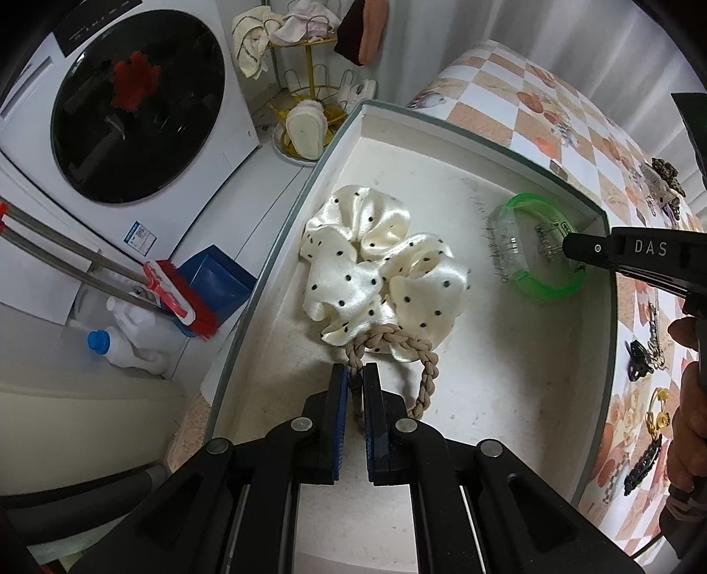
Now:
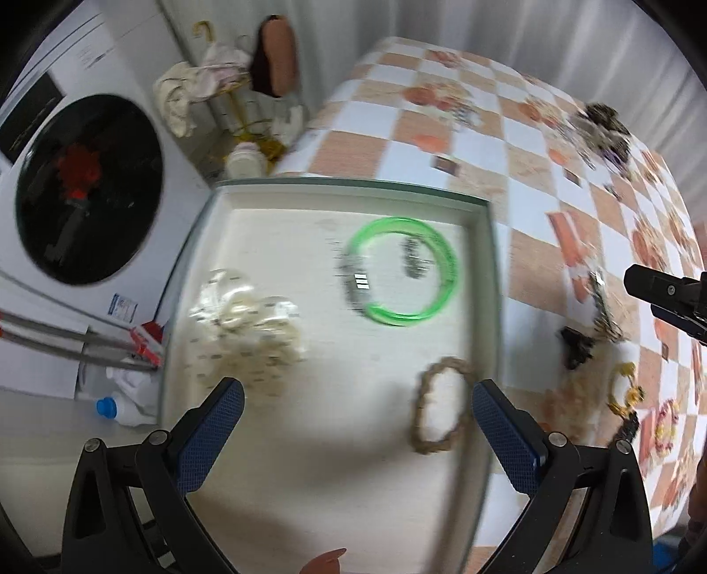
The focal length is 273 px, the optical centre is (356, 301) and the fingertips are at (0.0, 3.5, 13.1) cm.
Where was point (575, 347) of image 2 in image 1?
[638, 361]
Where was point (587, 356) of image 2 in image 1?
[647, 370]
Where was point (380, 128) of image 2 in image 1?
[503, 117]
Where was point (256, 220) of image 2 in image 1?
[391, 155]
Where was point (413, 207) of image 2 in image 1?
[546, 196]
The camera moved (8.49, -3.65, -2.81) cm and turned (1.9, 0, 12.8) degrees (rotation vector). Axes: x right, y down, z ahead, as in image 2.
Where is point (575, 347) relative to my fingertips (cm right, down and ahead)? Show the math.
Match in image 1: (638, 361)
Lens distortion: too large to triangulate
Depth by eye ≈ 16.6 cm
Right of the camera ≈ 17.7 cm
Down from the camera ≈ 3.7 cm
From the fingertips = (right, down, depth) − fingertips = (17.7, 3.7, 16.6) − (0.0, 3.5, 13.1) = (17.7, 0.2, 3.5) cm
Between the fingers? no
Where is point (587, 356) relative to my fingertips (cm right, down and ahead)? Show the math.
Match in image 1: (647, 370)
Lens distortion: too large to triangulate
Depth by eye ≈ 15.4 cm
Right of the camera ≈ 18.1 cm
Down from the camera ≈ 4.3 cm
From the fingertips = (right, down, depth) − fingertips = (18.1, 4.3, 15.4) − (0.0, 3.5, 13.1) = (18.1, 0.8, 2.3) cm
Between the fingers? no
